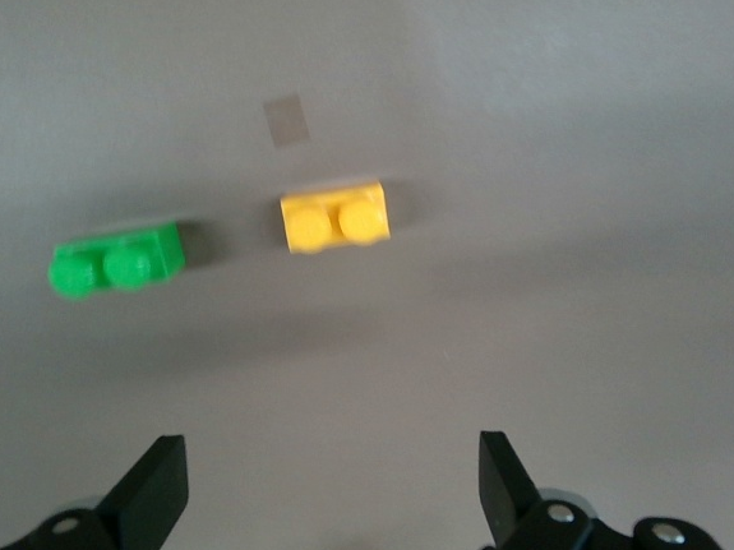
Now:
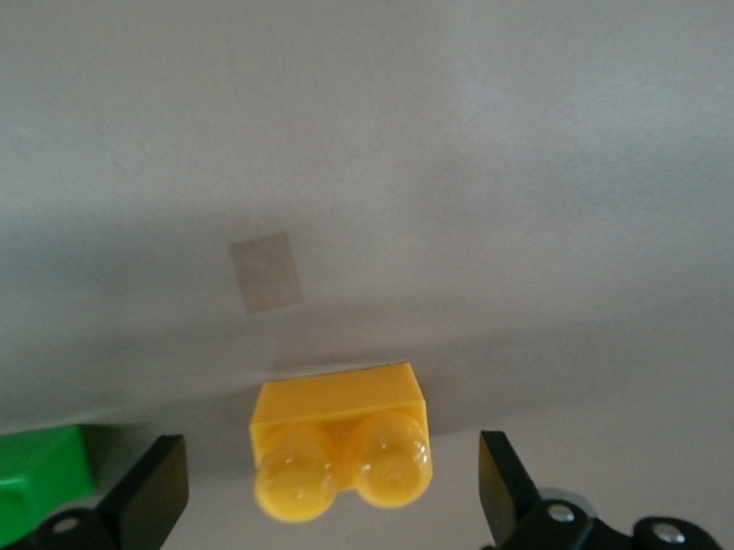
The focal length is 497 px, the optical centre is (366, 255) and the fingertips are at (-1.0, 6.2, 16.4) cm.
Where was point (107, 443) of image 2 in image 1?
[192, 235]
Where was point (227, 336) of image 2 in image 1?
[263, 163]
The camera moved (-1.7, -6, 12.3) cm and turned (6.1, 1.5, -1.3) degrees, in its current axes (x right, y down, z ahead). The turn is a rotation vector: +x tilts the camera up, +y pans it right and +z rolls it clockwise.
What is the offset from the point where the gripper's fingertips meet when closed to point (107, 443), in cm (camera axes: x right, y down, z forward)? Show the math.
Same point in image 1: (192, 235)
Lens distortion: small
Without the rotation = (192, 235) rotated by (-6.1, -1.5, 1.3) degrees = (177, 284)
Disparity in y = 284 - 443 = -159 px
Pixels from centre = 284 - 255 = 29 px
Depth = (focal length * move down - pixels from centre * move ahead) / disparity = (497 * (-6) - 29 * 12.3) / (-159) = (-2982 - 356.7) / (-159) = -3338.7 / (-159) = 21.0 cm
Right of the camera ~ -11.1 cm
Down from the camera ~ 8.0 cm
Offset = (right, down, depth) - fingertips = (-11.1, 8.0, 21.0) - (-1.0, 6.2, 16.4) = (-10.1, 1.8, 4.6) cm
Between the fingers? no
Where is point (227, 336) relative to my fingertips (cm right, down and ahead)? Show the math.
Same point in image 1: (263, 163)
Lens distortion: small
Without the rotation = (263, 163) rotated by (-6.1, -1.5, 1.3) degrees = (252, 214)
Disparity in y = 214 - 336 = -122 px
Pixels from centre = 214 - 255 = -41 px
Depth = (focal length * move down - pixels from centre * move ahead) / disparity = (497 * (-6) - (-41) * 12.3) / (-122) = (-2982 - (-504.3)) / (-122) = -2477.7 / (-122) = 20.3 cm
Right of the camera = (x - centre x) * depth / focal length = (227 - 366) * 20.3 / 497 = -5.7 cm
Down from the camera = (y - centre y) * depth / focal length = (336 - 255) * 20.3 / 497 = 3.3 cm
Offset = (right, down, depth) - fingertips = (-5.7, 3.3, 20.3) - (-1.0, 6.2, 16.4) = (-4.7, -2.9, 3.9) cm
Between the fingers? no
